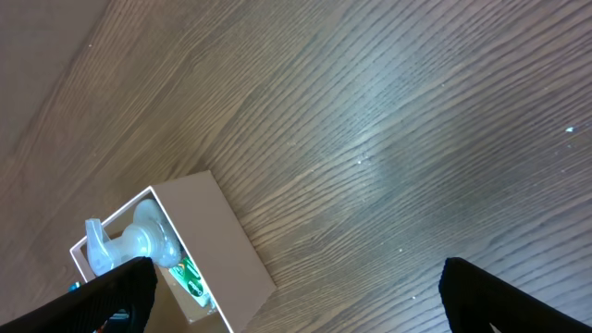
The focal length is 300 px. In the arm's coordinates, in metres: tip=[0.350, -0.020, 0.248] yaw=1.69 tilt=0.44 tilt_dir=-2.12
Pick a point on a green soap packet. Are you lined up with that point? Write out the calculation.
Green soap packet: at (186, 274)
Where the gripper would land: (375, 162)
Error right in the picture: about -0.253 m
Error up in the picture: about -0.175 m
Picture right, in the arm's axes = (cos(yaw), sin(yaw)) = (cos(1.69), sin(1.69)) = (-0.119, 0.993)
Picture up, in the arm's axes = (-sin(yaw), cos(yaw)) = (-0.993, -0.119)
Move = error right * picture right + error up * picture up = -0.253 * (-0.119, 0.993) + (-0.175) * (-0.993, -0.119) = (0.204, -0.230) m
Goal = tip + move = (0.350, -0.020) + (0.204, -0.230) = (0.554, -0.250) m
Length of the move = sqrt(0.204^2 + (-0.230)^2) = 0.307 m
Lined up (within 0.02 m)? 0.307 >= 0.02, so no
